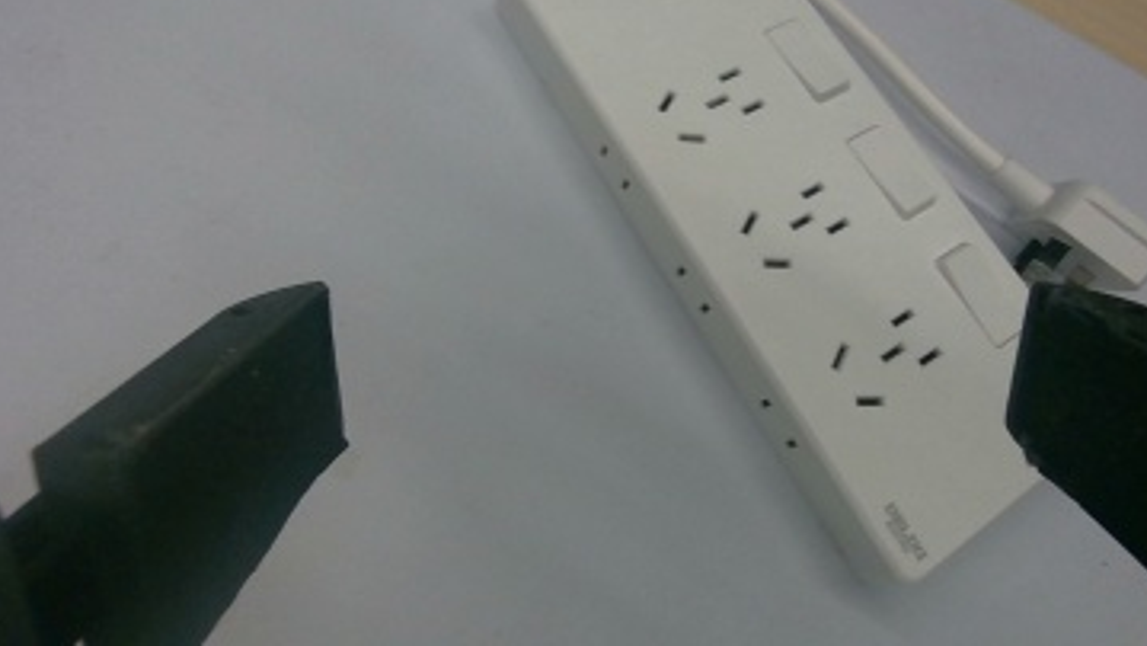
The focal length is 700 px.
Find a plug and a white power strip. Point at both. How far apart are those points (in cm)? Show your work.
Plug: pixel (1091, 235), depth ≈ 20.5 cm
White power strip: pixel (762, 219), depth ≈ 19.8 cm
Offset across the image ≈ 10.0 cm
Depth offset = 20.5 − 19.8 = 0.7 cm
Straight-line distance = √(offset across the image² + depth offset²) = √(10.0² + 0.7²) = 10.0 cm
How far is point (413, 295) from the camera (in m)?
0.199
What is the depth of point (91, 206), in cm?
19.3
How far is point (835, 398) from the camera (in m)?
0.183
